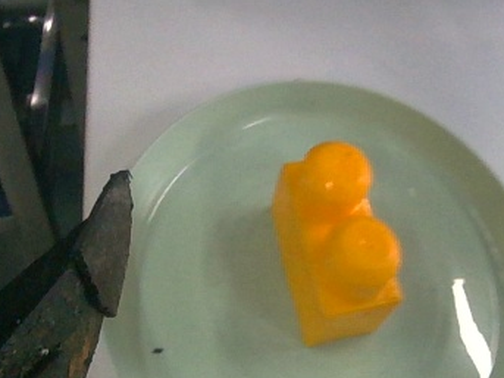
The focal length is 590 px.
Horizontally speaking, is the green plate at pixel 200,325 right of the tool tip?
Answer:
nope
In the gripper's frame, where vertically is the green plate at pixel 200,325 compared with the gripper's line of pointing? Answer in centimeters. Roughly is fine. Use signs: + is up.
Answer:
-12
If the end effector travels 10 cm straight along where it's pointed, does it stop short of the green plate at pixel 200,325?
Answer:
nope
